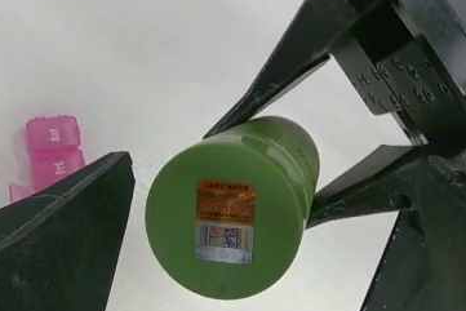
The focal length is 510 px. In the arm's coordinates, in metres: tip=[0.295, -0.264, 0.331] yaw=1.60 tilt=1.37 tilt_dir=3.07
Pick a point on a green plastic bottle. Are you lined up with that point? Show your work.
Green plastic bottle: at (229, 203)
Going straight down, the gripper lands at: (269, 170)
Error right in the image: about -0.007 m
Error up in the image: about -0.008 m
Image right, in the arm's axes = (cos(yaw), sin(yaw)) = (cos(1.60), sin(1.60)) = (-0.029, 1.000)
Image up, in the arm's axes = (-sin(yaw), cos(yaw)) = (-1.000, -0.029)
Move = error right * image right + error up * image up = -0.007 * (-0.029, 1.000) + (-0.008) * (-1.000, -0.029) = (0.008, -0.007) m
Target = tip + move = (0.295, -0.264) + (0.008, -0.007) = (0.303, -0.271) m
Distance to move = sqrt(0.008^2 + (-0.007)^2) = 0.011 m
Lined up (within 0.02 m)? 0.011 < 0.02, so yes
